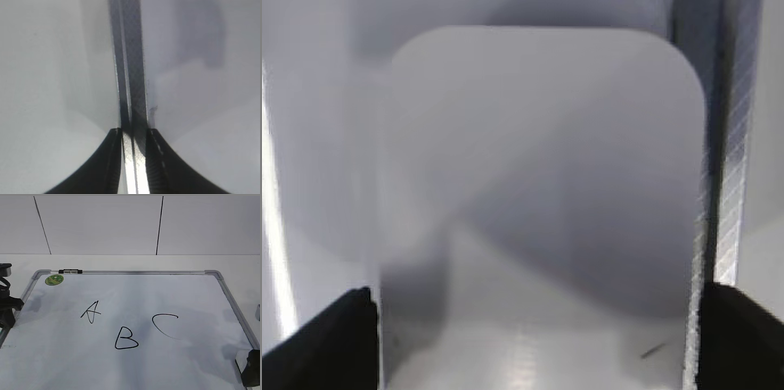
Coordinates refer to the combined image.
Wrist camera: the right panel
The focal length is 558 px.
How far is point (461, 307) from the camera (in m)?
0.112
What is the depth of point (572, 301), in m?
0.108
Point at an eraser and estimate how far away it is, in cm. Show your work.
Position in the image: (545, 212)
Edges: (382, 260), (695, 266)
Size in the image = √((695 - 382)² + (266 - 260)²) = 313 px
Real size ≈ 6.1 cm
Depth = focal length · real size / size in the image = 558 · 6.1 / 313 = 10.9 cm
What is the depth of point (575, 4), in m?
0.124
